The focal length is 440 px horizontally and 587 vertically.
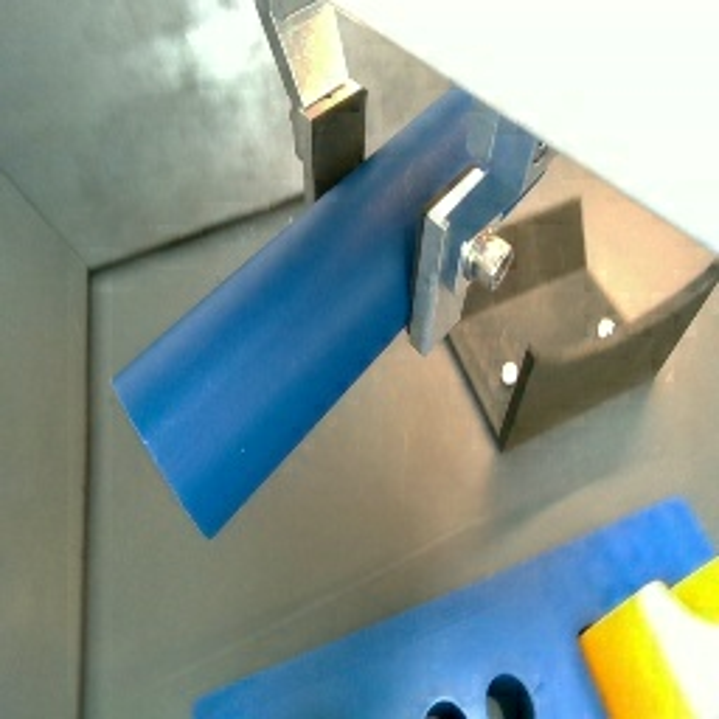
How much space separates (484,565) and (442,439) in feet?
0.21

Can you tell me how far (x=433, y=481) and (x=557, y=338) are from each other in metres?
0.12

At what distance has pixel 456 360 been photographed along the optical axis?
307mm

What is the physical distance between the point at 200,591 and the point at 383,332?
17.6 cm

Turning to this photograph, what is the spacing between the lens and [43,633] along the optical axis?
21.9 cm

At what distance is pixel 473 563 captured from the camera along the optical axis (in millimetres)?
245

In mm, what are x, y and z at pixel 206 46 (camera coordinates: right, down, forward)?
(-118, -194, 356)

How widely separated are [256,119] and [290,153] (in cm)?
3.4

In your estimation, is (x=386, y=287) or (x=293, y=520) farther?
(x=293, y=520)

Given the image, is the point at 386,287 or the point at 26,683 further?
the point at 26,683

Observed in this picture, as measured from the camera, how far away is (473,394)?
0.965 ft

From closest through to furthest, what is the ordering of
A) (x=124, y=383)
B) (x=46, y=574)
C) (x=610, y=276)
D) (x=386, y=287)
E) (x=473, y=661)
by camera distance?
(x=124, y=383)
(x=386, y=287)
(x=473, y=661)
(x=46, y=574)
(x=610, y=276)

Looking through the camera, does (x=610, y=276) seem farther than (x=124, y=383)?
Yes

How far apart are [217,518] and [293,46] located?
0.10m

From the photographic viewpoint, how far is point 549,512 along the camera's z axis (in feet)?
0.84

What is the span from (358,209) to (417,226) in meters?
0.02

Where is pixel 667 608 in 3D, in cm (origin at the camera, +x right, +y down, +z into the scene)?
(10.0, 5.8, 13.8)

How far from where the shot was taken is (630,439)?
27.4 centimetres

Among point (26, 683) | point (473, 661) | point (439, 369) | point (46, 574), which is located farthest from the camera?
point (439, 369)

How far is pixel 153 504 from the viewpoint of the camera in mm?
270

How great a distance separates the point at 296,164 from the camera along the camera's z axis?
382 millimetres

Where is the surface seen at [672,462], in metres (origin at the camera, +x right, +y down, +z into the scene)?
(0.196, 0.046, 0.266)

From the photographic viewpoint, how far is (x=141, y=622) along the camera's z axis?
0.24 meters
